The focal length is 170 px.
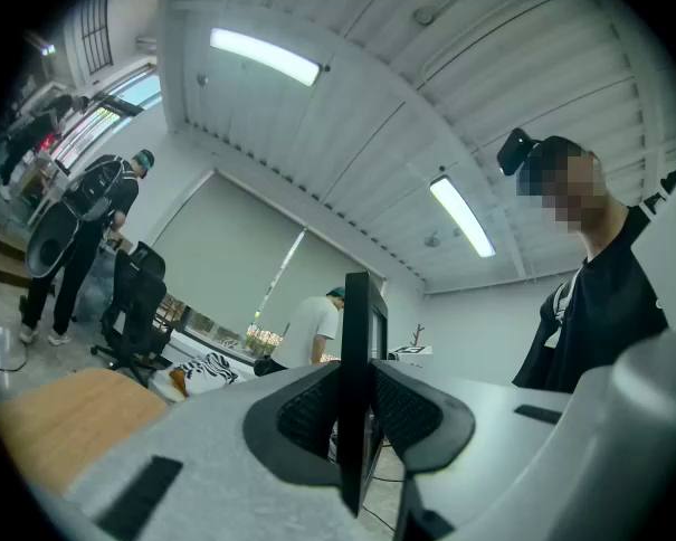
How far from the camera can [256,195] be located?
225.7cm

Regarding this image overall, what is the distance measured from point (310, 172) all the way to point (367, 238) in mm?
1386

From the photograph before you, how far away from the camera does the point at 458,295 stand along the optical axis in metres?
2.726

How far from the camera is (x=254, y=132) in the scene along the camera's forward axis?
66.90 inches

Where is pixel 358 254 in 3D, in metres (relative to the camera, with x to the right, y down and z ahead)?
(0.329, -0.268, 2.746)

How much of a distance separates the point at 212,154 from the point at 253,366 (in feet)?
9.957

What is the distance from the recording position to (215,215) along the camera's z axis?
6.731ft

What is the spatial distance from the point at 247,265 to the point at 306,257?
2.823 feet

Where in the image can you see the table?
(64, 417)

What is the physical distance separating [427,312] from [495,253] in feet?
6.266

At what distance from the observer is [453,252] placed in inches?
89.01

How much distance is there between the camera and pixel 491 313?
6.893 feet

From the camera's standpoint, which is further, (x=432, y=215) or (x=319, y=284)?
(x=319, y=284)

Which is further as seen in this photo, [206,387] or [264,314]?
[264,314]

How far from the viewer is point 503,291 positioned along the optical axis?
80.67 inches

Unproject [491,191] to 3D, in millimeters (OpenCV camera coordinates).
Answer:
(1532, -821, 1251)

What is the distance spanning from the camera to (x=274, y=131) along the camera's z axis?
1.630 meters

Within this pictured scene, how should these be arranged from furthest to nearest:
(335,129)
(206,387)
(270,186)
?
(270,186), (335,129), (206,387)
